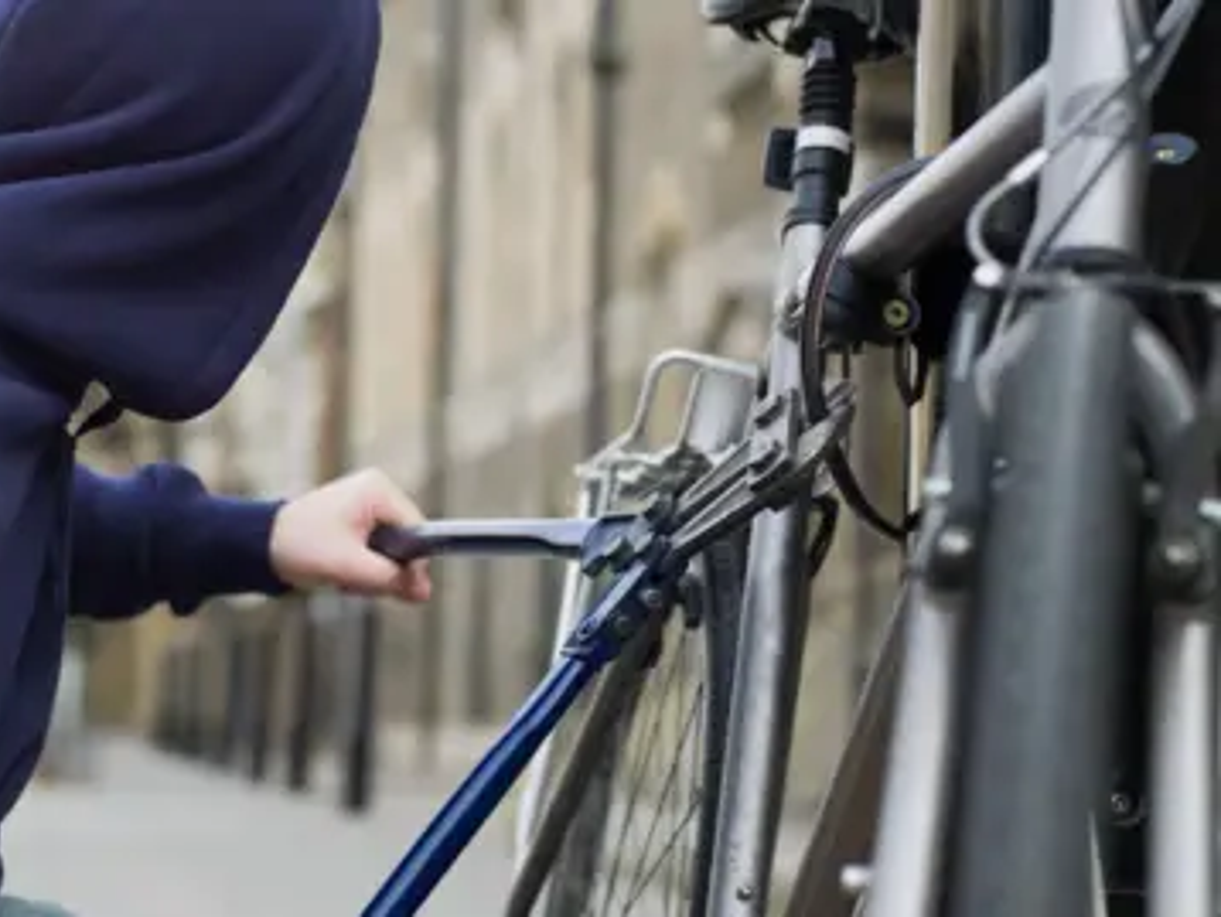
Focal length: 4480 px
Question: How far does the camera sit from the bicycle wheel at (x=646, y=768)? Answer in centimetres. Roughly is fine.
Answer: 366

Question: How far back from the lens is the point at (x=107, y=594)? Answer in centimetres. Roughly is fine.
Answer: 340

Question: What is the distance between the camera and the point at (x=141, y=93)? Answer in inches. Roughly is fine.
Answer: 113

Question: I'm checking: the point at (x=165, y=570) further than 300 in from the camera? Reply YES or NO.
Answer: NO.

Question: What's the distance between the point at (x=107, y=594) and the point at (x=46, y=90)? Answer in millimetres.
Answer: 621

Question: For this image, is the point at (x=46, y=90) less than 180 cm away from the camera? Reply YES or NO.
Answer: NO.

